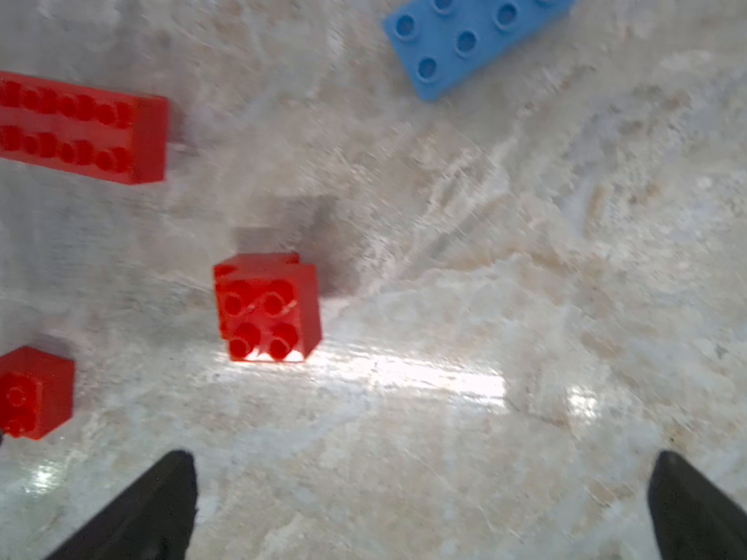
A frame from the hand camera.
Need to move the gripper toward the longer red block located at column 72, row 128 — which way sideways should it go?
left
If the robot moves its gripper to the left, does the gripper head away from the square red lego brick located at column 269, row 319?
no
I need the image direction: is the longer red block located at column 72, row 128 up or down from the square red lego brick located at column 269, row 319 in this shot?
up
